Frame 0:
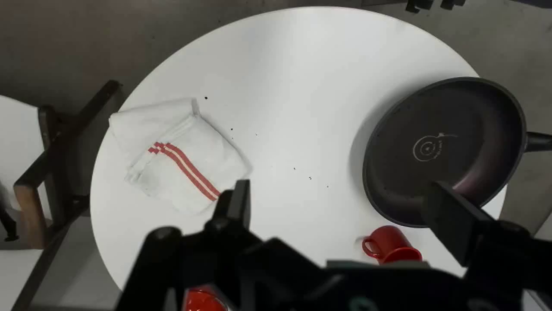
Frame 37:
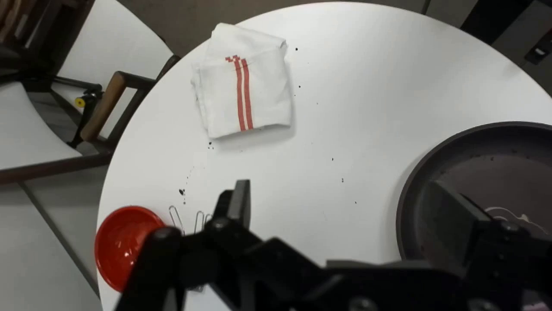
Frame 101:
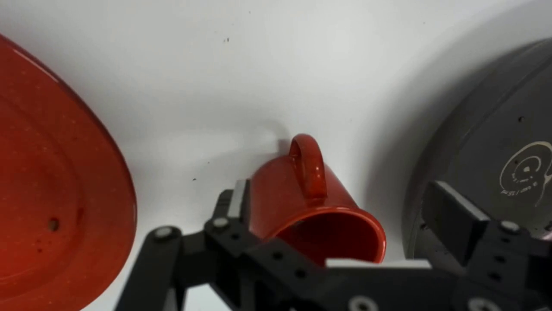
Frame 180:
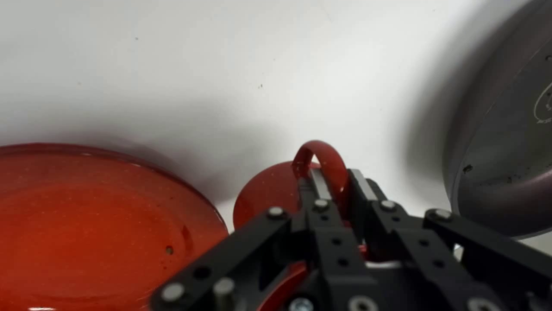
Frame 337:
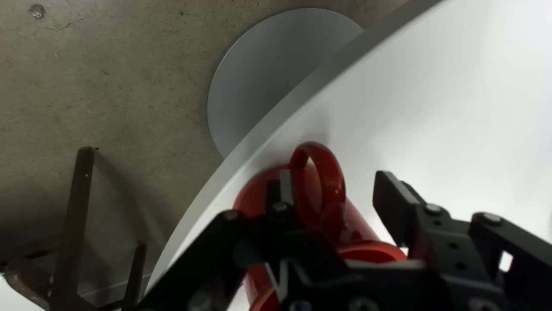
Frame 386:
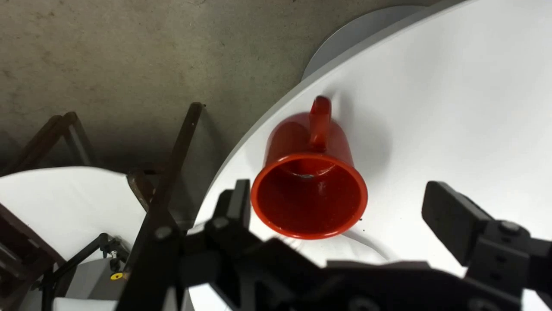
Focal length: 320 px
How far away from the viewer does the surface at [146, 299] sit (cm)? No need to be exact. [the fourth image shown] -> 34
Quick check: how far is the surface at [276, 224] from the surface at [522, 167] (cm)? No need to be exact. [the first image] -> 154
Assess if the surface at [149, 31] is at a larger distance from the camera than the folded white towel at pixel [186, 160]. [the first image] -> Yes
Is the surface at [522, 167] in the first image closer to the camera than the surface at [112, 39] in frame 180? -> No
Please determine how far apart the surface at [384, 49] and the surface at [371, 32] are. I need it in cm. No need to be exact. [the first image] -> 4
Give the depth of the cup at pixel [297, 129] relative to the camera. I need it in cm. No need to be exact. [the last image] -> 28
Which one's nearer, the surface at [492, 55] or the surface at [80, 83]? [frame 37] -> surface at [492, 55]
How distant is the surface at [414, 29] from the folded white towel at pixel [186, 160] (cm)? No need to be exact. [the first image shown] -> 46
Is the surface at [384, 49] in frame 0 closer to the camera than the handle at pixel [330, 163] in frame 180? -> No
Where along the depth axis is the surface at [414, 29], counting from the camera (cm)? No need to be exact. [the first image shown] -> 54
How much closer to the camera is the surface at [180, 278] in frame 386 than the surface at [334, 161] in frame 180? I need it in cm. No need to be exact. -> 6
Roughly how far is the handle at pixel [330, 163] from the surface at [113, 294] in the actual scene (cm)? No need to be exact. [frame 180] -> 29
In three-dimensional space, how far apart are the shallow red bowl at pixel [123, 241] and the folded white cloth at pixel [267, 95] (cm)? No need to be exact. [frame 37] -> 41
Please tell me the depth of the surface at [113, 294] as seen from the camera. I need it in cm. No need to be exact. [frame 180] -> 32
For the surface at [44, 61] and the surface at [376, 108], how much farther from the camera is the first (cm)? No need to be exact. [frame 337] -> 58
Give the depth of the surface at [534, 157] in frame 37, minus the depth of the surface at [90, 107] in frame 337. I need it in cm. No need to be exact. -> -39
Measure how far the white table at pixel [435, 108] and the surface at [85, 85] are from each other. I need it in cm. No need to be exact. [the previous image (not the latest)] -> 89
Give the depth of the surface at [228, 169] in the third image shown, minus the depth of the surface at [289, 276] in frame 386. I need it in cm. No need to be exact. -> 17
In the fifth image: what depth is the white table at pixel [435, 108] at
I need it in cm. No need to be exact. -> 22
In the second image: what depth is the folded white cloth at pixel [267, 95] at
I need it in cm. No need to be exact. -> 59
